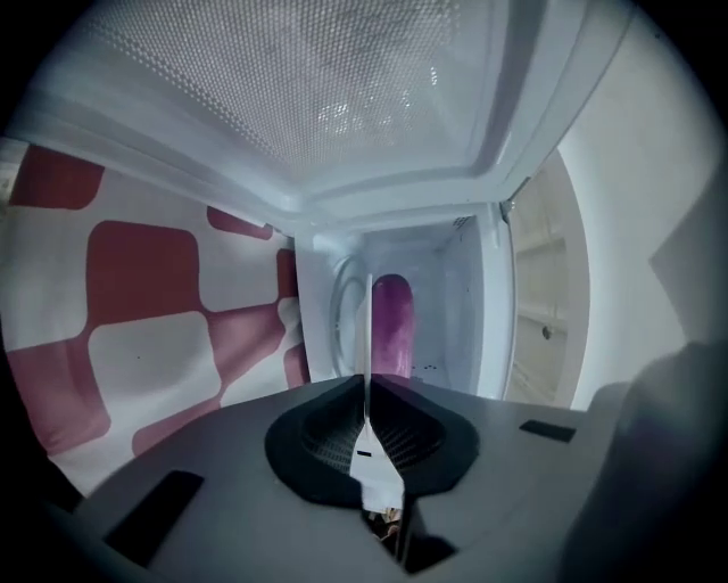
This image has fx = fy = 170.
Operator: Could you work out the distance between the eggplant located at (393, 326) and the point at (302, 306)? In millimeters, please.
Robot: Roughly 111mm.
Operator: The point at (245, 391) to the point at (505, 185), how far? In millimeters, please.
Robot: Roughly 283mm.
Operator: Work out how far the point at (357, 222) is from the point at (430, 166). In millimeters, please.
Robot: Roughly 90mm.
Operator: Tell which is farther away: the point at (302, 306) or the point at (238, 303).
Robot: The point at (302, 306).
Operator: Depth to the eggplant located at (393, 326), please. In millimeters, please.
Robot: Roughly 147mm.
